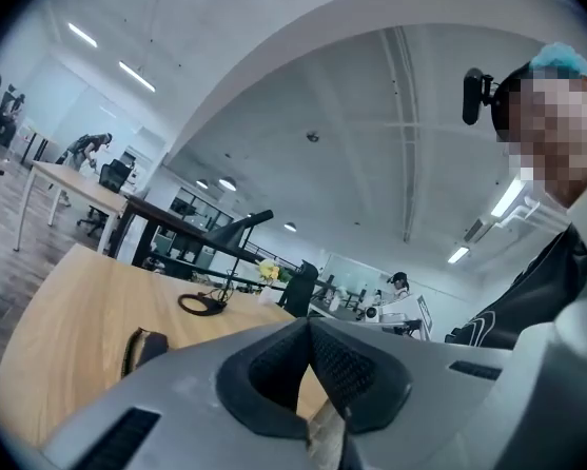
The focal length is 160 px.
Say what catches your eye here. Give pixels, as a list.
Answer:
- dark handset (147, 348)

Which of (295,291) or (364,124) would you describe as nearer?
(295,291)

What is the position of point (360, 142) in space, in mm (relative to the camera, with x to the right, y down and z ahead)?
(1220, -1722, 2572)

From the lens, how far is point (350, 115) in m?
2.181

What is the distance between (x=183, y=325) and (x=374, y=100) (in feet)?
9.908

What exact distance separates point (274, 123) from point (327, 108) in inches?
47.99

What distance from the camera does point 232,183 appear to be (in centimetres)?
445.0

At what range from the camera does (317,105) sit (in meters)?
2.256

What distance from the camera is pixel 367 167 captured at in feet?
9.987

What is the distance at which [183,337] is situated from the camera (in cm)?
37.1

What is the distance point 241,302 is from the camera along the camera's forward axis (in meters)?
0.862

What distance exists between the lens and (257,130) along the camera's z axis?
330.2cm

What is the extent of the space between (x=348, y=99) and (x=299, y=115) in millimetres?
966

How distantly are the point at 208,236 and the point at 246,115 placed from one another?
11.910 ft

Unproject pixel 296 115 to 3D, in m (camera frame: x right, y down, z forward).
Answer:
(0.030, -2.244, 2.601)

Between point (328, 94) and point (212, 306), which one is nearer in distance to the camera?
point (212, 306)

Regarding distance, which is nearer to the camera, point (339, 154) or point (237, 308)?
point (237, 308)

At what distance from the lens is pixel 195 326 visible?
0.455 metres
